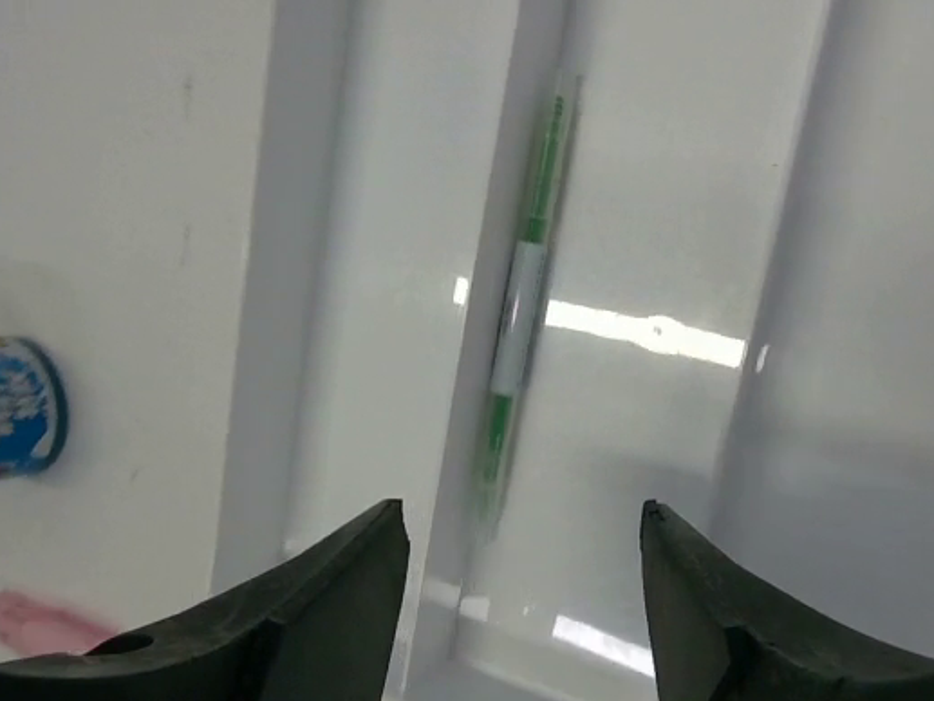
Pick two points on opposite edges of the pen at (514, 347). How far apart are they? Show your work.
Physical size ≈ 14.4 cm
Edges: (482, 529), (562, 77)
Apparent size = √((562 - 482)² + (529 - 77)²) = 459 px
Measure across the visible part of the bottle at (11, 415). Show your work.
Physical size ≈ 5.9 cm
Edges: (11, 338), (11, 476)
Apparent size = 476 - 338 = 138 px
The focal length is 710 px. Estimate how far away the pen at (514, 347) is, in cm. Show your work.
Distance from the camera = focal length × physical size / apparent size = 710 × 14.4 / 459 = 22.3 cm
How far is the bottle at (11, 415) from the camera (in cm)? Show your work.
Distance from the camera = focal length × physical size / apparent size = 710 × 5.9 / 138 = 30.4 cm
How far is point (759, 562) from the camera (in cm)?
20.9
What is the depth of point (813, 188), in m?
0.192
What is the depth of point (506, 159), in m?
0.218
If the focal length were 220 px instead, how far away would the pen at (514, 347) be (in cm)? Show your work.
Distance from the camera = focal length × physical size / apparent size = 220 × 14.4 / 459 = 6.9 cm
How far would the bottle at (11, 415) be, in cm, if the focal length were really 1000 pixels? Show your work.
Distance from the camera = focal length × physical size / apparent size = 1000 × 5.9 / 138 = 42.8 cm
